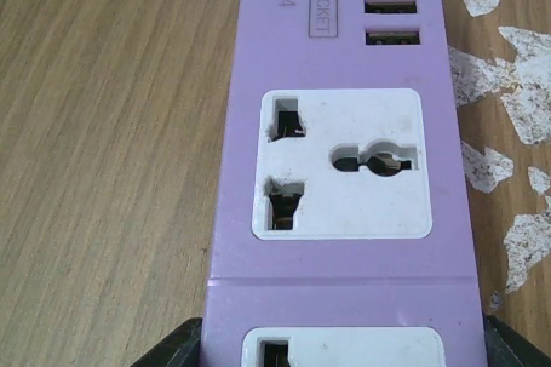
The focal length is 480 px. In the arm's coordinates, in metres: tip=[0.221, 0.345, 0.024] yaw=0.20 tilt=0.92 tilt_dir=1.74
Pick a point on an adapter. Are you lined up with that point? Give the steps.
Adapter: at (344, 349)
Spot straight below the gripper: (342, 345)
Offset right in the image ~ 0.000 m
Offset up in the image ~ -0.003 m
Image right, in the arm's axes = (cos(yaw), sin(yaw)) = (cos(0.20), sin(0.20)) = (0.980, 0.199)
Image up, in the arm's axes = (-sin(yaw), cos(yaw)) = (-0.199, 0.980)
Move = offset right * image right + offset up * image up = 0.000 * (0.980, 0.199) + (-0.003) * (-0.199, 0.980) = (0.001, -0.003) m
New position = tip + move = (0.221, 0.345) + (0.001, -0.003) = (0.222, 0.342) m
Length of the move = sqrt(0.001**2 + (-0.003)**2) = 0.003 m
Lined up (within 0.02 m)? 0.003 < 0.02, so yes
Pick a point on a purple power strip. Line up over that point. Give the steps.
Purple power strip: at (298, 46)
Spot straight below the gripper: (342, 345)
Offset right in the image ~ -0.010 m
Offset up in the image ~ 0.062 m
Image right, in the arm's axes = (cos(yaw), sin(yaw)) = (cos(0.20), sin(0.20)) = (0.980, 0.199)
Image up, in the arm's axes = (-sin(yaw), cos(yaw)) = (-0.199, 0.980)
Move = offset right * image right + offset up * image up = -0.010 * (0.980, 0.199) + 0.062 * (-0.199, 0.980) = (-0.022, 0.059) m
New position = tip + move = (0.221, 0.345) + (-0.022, 0.059) = (0.199, 0.404) m
Length of the move = sqrt((-0.022)**2 + 0.059**2) = 0.063 m
Lined up before moving (within 0.02 m)? 0.063 >= 0.02, so no
